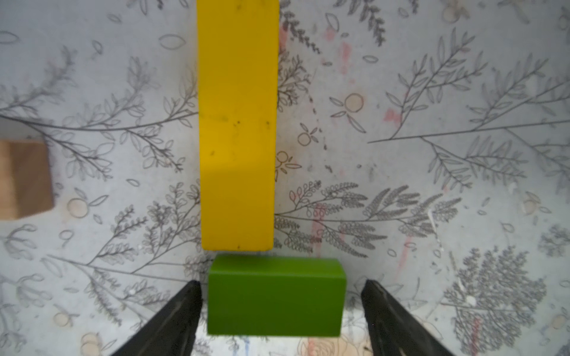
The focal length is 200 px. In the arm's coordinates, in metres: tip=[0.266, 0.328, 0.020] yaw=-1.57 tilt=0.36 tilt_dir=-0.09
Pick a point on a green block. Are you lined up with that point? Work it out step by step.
Green block: at (270, 295)
Going straight down, the gripper lands at: (283, 291)
Gap right in the picture ≈ -0.006 m
Gap up in the picture ≈ 0.004 m
Picture right, in the arm's axes = (cos(yaw), sin(yaw)) = (cos(-1.57), sin(-1.57)) = (0.001, -1.000)
Picture up, in the arm's axes = (-sin(yaw), cos(yaw)) = (1.000, 0.001)
Move = gap right × picture right + gap up × picture up = -0.006 × (0.001, -1.000) + 0.004 × (1.000, 0.001) = (0.004, 0.006) m
New position = tip + move = (0.266, 0.328) + (0.004, 0.006) = (0.270, 0.334) m
Length of the move = √(0.004² + 0.006²) = 0.007 m
Lined up (within 0.02 m)? 0.007 < 0.02, so yes
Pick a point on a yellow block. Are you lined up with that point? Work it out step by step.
Yellow block: at (238, 25)
Going straight down, the gripper lands at: (283, 291)
Gap right in the picture ≈ -0.017 m
Gap up in the picture ≈ 0.103 m
Picture right, in the arm's axes = (cos(yaw), sin(yaw)) = (cos(-1.57), sin(-1.57)) = (0.001, -1.000)
Picture up, in the arm's axes = (-sin(yaw), cos(yaw)) = (1.000, 0.001)
Move = gap right × picture right + gap up × picture up = -0.017 × (0.001, -1.000) + 0.103 × (1.000, 0.001) = (0.103, 0.017) m
New position = tip + move = (0.266, 0.328) + (0.103, 0.017) = (0.369, 0.345) m
Length of the move = √(0.103² + 0.017²) = 0.104 m
Lined up (within 0.02 m)? 0.104 ≥ 0.02, so no
